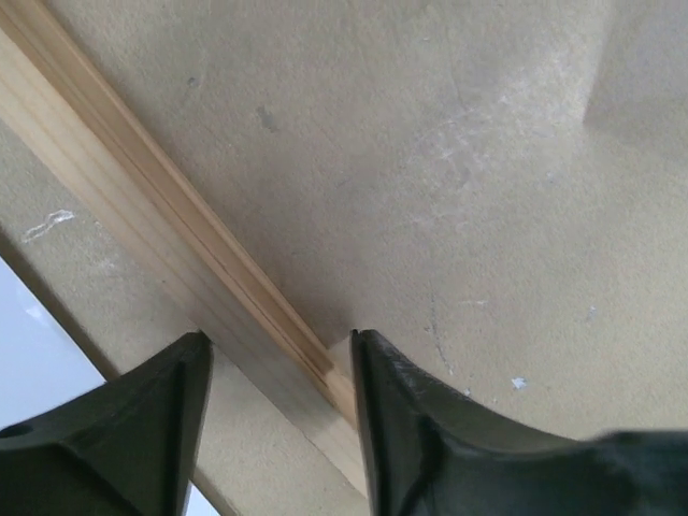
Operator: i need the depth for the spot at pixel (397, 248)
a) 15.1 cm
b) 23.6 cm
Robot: a
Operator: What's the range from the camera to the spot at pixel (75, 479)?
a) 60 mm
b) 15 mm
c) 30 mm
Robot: a
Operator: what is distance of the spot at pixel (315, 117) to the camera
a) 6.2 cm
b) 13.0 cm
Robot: b
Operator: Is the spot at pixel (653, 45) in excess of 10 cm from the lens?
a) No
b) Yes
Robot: b
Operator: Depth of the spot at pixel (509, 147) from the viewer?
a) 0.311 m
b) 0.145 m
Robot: b
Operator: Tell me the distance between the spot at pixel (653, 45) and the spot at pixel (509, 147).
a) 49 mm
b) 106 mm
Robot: a
